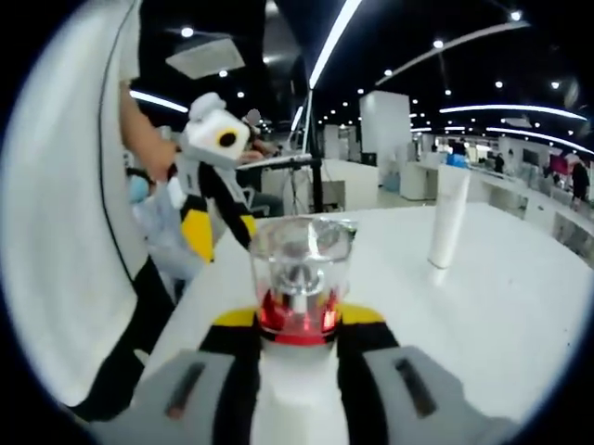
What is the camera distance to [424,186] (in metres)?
3.085

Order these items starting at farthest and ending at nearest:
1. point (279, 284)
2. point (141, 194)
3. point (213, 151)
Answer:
point (141, 194) > point (213, 151) > point (279, 284)

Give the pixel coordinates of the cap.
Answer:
(299,255)

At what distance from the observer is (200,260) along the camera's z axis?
0.768 m

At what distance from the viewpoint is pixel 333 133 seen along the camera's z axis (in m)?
4.880

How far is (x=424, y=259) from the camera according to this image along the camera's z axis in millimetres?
319

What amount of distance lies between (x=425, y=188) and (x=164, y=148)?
392.9 centimetres

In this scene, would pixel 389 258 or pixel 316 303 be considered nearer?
pixel 316 303

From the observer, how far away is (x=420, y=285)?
25.3 centimetres

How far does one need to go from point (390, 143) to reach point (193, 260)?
15.031 feet

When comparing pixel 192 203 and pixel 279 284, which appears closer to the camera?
pixel 279 284

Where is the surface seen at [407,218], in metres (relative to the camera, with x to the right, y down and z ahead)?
(0.340, -0.005, 0.535)

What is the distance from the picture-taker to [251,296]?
27.0cm

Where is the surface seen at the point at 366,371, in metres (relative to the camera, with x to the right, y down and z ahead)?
(0.023, 0.052, 0.048)

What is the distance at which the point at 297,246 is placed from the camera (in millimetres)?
74

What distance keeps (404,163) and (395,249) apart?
363.1 cm

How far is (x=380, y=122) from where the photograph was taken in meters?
3.850

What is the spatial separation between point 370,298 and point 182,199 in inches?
10.44
